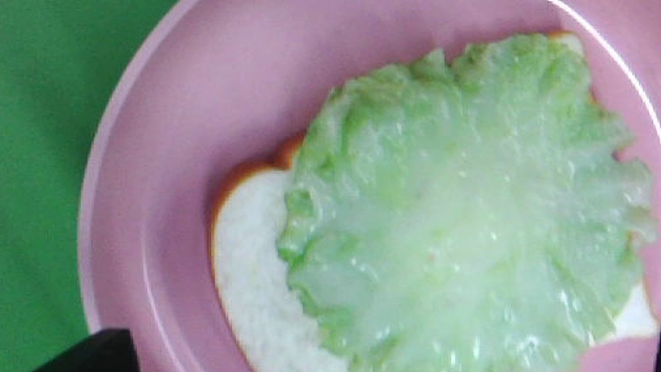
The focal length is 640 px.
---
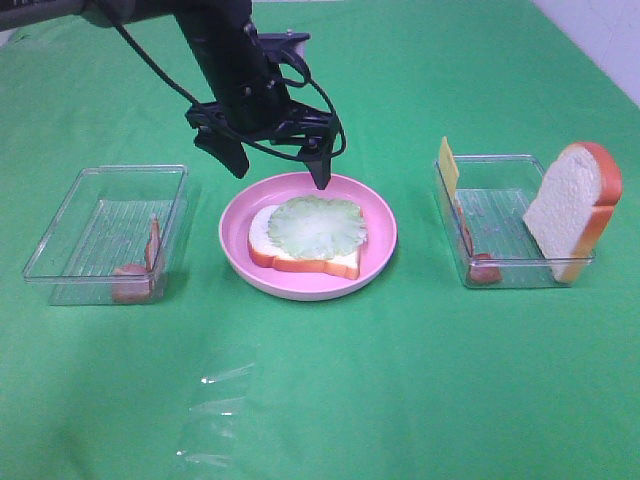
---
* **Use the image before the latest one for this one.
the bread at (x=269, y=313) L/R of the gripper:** left
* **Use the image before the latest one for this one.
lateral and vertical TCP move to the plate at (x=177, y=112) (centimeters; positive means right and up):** -6, +3
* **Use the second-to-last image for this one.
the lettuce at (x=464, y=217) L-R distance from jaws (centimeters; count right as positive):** +2
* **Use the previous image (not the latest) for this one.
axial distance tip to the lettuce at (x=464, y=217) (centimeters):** 8
